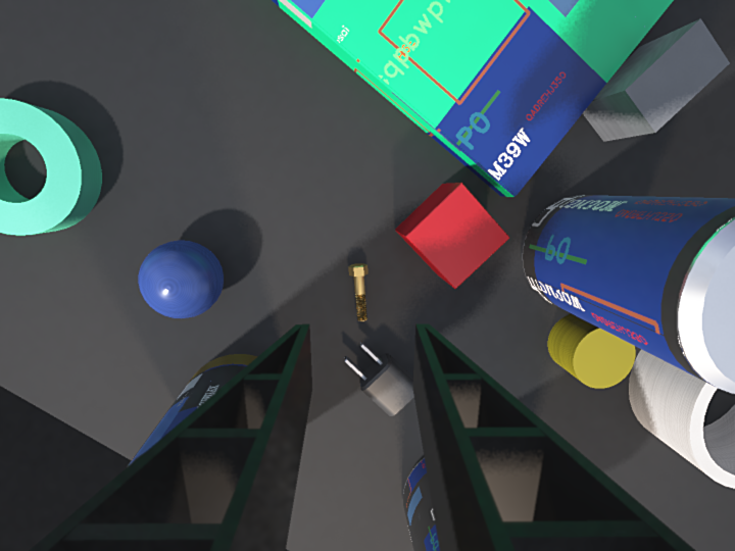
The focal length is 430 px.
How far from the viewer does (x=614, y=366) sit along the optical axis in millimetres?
240

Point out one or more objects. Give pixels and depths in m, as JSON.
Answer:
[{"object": "cylinder", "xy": [590, 352], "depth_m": 0.237}, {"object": "cube", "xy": [452, 233], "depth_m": 0.208}, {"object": "block", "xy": [656, 83], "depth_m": 0.200}, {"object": "bolt", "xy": [359, 289], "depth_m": 0.240}, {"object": "can", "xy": [644, 273], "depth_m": 0.152}, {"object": "plug", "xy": [385, 382], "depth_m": 0.239}]

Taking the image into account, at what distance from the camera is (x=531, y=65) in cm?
21.3

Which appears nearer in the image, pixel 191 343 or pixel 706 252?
pixel 706 252

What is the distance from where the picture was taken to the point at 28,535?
18.02 inches

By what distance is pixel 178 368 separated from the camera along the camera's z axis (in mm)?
247

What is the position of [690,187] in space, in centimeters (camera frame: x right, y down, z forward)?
(19.2, -5.2, 25.3)

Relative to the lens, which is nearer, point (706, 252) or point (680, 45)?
point (706, 252)

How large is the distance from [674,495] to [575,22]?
311 mm

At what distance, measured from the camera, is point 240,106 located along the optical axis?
0.730 feet

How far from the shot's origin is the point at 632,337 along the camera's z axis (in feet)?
0.556

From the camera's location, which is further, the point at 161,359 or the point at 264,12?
the point at 161,359

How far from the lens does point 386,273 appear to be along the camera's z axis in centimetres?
24.7

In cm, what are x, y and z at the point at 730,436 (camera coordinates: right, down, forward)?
(23.3, 10.3, 27.3)

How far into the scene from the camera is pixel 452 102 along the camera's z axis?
213 mm

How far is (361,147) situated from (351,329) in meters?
0.104

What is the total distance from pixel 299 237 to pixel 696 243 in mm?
176

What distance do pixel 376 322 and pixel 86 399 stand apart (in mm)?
173
